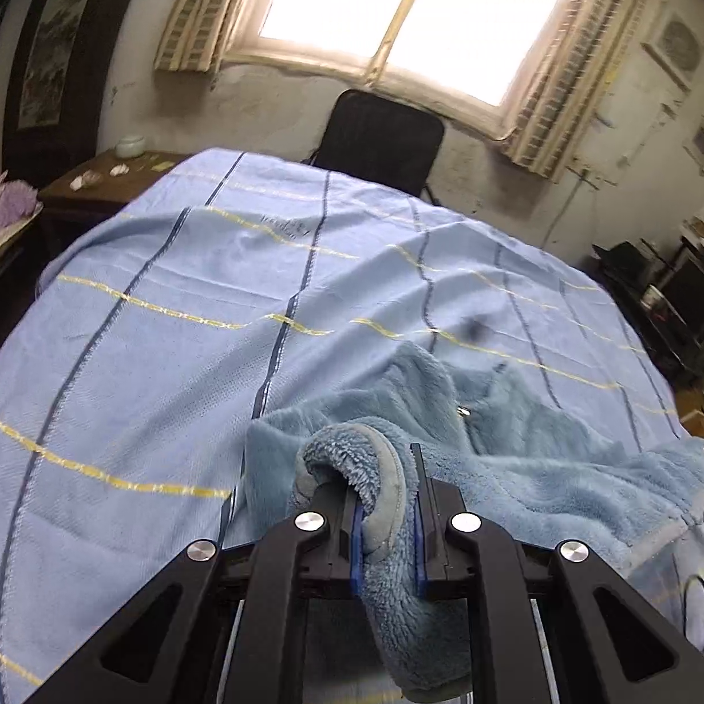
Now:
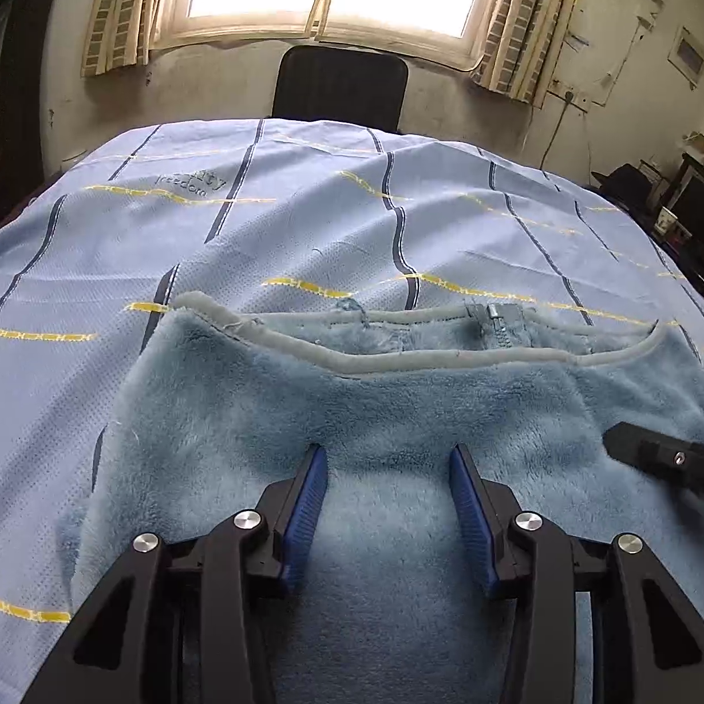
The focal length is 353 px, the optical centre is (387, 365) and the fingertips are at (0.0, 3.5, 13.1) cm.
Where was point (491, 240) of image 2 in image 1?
[487, 310]
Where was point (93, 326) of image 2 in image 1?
[231, 319]
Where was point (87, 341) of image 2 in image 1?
[230, 330]
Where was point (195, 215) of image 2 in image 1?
[290, 254]
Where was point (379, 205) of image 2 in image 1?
[416, 274]
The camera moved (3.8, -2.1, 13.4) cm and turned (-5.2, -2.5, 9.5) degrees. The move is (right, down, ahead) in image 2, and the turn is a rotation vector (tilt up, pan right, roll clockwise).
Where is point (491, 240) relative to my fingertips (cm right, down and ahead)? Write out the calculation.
In image 1: (487, 310)
Lens distortion: too large to triangulate
Depth ~ 29.0 cm
Right of the camera ~ 9.2 cm
Down from the camera ~ -11.2 cm
Offset = (right, down, depth) - fingertips = (9.2, -11.2, 29.0) - (0.0, 3.5, 13.1) = (9.2, -14.7, 15.9) cm
Between the fingers? no
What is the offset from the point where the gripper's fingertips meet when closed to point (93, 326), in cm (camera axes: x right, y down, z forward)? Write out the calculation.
In image 1: (231, 319)
Lens distortion: too large to triangulate
Depth ~ 14.5 cm
Right of the camera ~ -16.4 cm
Down from the camera ~ -2.2 cm
Offset = (right, down, depth) - fingertips = (-16.4, -2.2, 14.5) - (0.0, 3.5, 13.1) = (-16.4, -5.7, 1.4) cm
Between the fingers? no
